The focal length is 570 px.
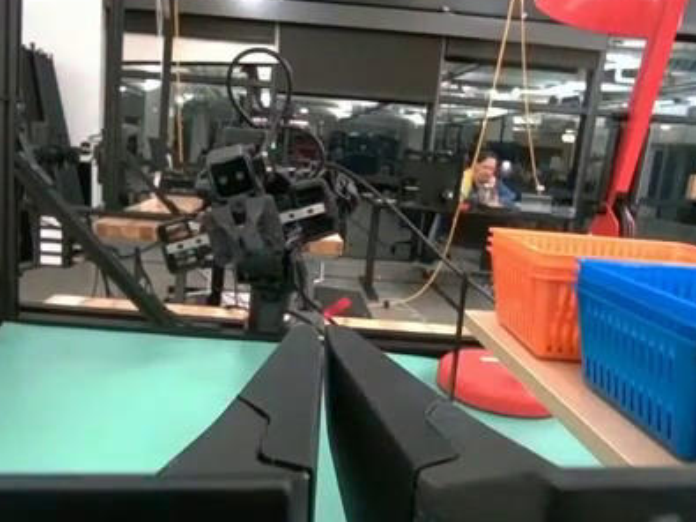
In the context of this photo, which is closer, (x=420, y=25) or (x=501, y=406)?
(x=501, y=406)

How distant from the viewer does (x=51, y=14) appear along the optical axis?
3.556 m

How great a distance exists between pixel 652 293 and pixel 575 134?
15.538ft

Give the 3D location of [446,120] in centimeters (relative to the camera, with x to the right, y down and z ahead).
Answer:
(70.9, -103.0, 437.5)

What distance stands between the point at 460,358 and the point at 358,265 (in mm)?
3116

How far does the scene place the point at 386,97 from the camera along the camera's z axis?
13.778 feet

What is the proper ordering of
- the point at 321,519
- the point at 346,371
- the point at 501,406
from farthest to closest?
the point at 501,406 > the point at 321,519 > the point at 346,371

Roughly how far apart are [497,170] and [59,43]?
3059 mm

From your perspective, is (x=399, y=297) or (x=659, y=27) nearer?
(x=659, y=27)

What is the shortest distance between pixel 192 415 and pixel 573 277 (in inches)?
14.52

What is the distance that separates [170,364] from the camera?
0.662m

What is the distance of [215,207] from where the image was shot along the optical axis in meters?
0.603

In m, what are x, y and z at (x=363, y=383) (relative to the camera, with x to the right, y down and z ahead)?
(0.002, 0.017, 0.084)

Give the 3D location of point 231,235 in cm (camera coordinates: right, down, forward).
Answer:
(-11.8, -2.6, 57.5)

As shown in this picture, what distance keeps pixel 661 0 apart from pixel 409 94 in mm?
3891

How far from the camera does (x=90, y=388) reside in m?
0.578

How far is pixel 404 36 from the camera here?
13.711 feet

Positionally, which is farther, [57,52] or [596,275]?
[57,52]

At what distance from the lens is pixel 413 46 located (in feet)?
13.771

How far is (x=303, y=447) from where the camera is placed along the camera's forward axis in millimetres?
65

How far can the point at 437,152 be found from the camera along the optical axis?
12.994 ft

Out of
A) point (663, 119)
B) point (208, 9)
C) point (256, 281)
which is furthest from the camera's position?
point (663, 119)

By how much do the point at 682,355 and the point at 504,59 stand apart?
458.2 centimetres
